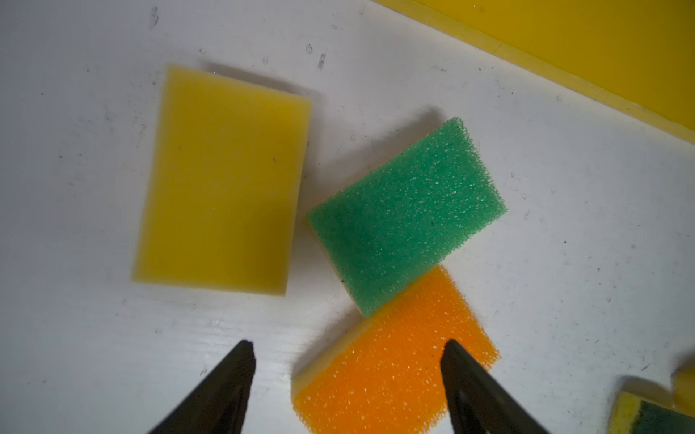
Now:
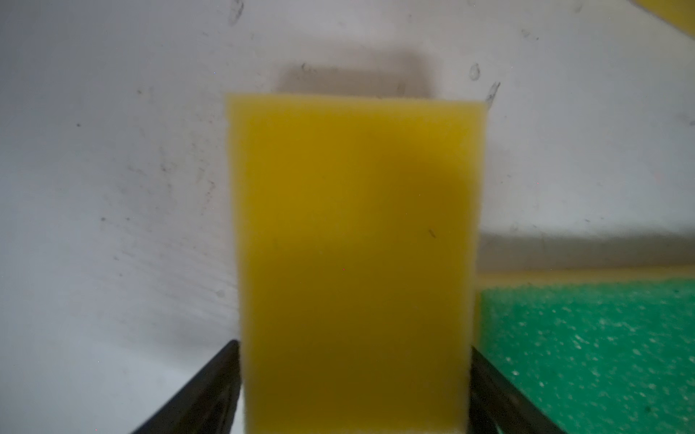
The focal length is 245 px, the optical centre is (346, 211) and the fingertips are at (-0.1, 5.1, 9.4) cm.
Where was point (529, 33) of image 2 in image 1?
[336, 26]
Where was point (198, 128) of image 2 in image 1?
[131, 91]
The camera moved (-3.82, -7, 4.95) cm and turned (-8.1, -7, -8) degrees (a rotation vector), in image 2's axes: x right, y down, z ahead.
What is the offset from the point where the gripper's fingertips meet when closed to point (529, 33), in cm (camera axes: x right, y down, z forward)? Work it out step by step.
Match in image 1: (336, 26)
Lens distortion: small
With the camera's turn undone = (336, 26) rotated by (8.1, 7, 8) degrees = (399, -35)
Parallax in x = 399 - 529 = -130 px
Pixels from centre = 399 - 346 = 53 px
Depth = (focal length * move right - pixels from centre * move ahead) / parallax = (245 * (-3.82) - 53 * 4.95) / (-130) = (-935.9 - 262.35) / (-130) = -1198.25 / (-130) = 9.2 cm
Right of the camera: about 6.9 cm
Down from the camera: about -6.3 cm
Offset = (right, down, depth) - fingertips = (6.9, -6.3, 9.2) - (-0.1, 5.1, 9.4) = (7.0, -11.4, -0.2) cm
Between the fingers? no
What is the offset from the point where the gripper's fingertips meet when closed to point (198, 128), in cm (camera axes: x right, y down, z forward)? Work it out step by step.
Match in image 1: (131, 91)
Lens distortion: small
With the camera's turn undone = (131, 91) rotated by (8.1, 7, 8) degrees = (184, 31)
Parallax in y = 31 - 128 = -97 px
Pixels from centre = 31 - 211 = -180 px
Depth = (focal length * move down - pixels from centre * move ahead) / parallax = (245 * (-7) - (-180) * 4.95) / (-97) = (-1715 - (-891)) / (-97) = -824 / (-97) = 8.5 cm
Right of the camera: about -5.2 cm
Down from the camera: about -2.7 cm
Offset = (right, down, depth) - fingertips = (-5.2, -2.7, 8.5) - (-0.1, 5.1, 9.4) = (-5.1, -7.8, -0.9) cm
Between the fingers? no
